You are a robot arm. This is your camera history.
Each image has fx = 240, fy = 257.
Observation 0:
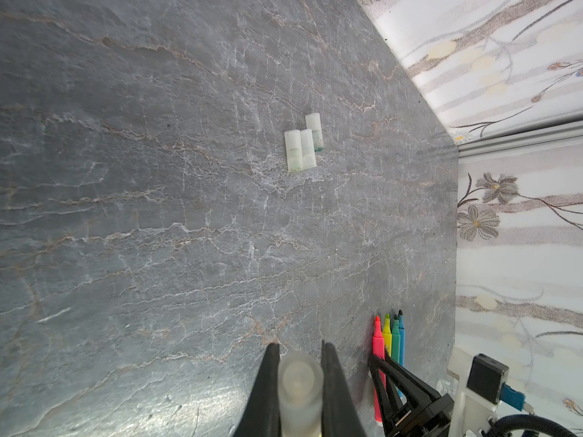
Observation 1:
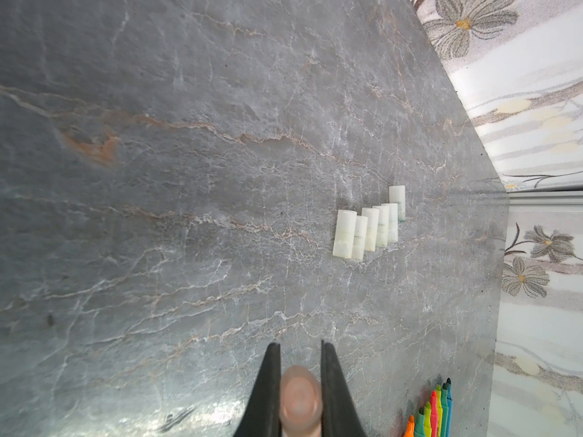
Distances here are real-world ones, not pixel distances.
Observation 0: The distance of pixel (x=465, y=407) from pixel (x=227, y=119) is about 13.7 inches.
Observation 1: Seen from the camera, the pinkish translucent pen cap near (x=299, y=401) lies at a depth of 2.6 inches.
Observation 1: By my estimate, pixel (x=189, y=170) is 5.1 inches from the camera.
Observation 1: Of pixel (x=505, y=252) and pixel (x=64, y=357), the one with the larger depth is pixel (x=505, y=252).
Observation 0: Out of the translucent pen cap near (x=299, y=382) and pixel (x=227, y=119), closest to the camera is the translucent pen cap near (x=299, y=382).
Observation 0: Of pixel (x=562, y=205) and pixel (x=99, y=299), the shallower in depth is pixel (x=99, y=299).
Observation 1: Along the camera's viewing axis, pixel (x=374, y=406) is 9.8 inches out.
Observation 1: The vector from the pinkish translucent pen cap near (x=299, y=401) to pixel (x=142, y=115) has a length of 4.9 inches.
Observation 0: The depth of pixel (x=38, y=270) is 5.1 inches.
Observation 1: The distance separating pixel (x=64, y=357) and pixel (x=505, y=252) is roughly 36.5 inches.
